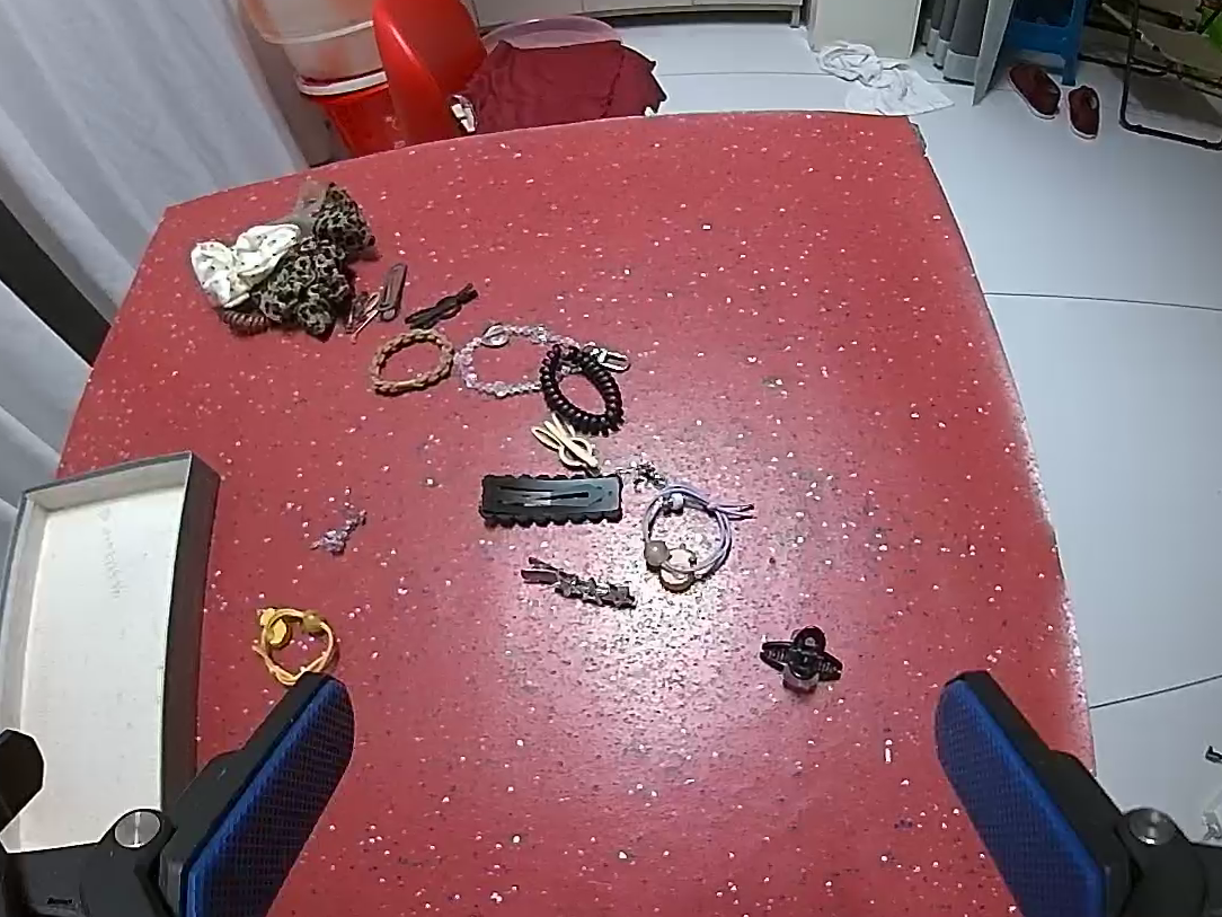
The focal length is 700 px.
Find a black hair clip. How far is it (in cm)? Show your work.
Pixel: (551, 497)
Endpoints: (480, 501), (621, 499)
Apparent size = sqrt((621 - 480)^2 + (501 - 499)^2) = 141 px
Actual size: about 8.0 cm
Distance = focal length * actual size / apparent size = 700 * 8.0 / 141 = 39.7 cm
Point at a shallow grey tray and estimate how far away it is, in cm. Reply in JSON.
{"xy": [194, 593], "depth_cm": 37.4}
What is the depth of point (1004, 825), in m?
0.080
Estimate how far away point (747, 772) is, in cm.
32.3
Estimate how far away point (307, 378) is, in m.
0.451
